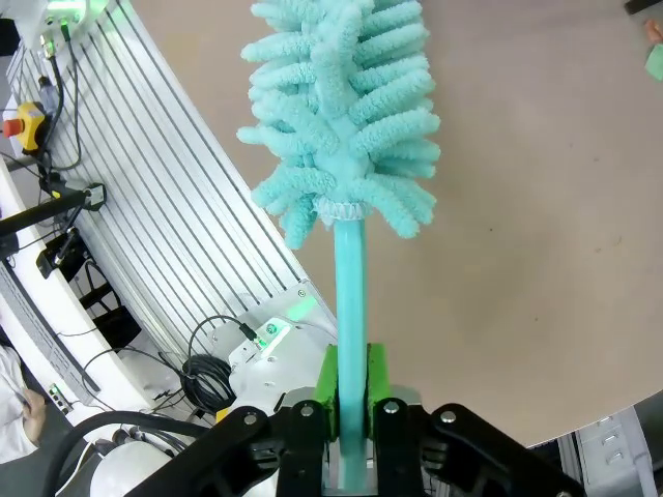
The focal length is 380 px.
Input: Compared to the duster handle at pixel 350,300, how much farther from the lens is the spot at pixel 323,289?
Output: 26.3 centimeters.
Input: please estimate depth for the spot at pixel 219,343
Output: 63.1 centimeters.
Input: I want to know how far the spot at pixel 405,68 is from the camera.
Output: 9.7 centimeters.
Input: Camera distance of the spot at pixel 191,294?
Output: 61.9 centimeters.
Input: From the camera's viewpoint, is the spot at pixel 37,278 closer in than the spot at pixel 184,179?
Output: No.
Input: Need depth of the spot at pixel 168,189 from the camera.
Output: 55.3 centimeters.
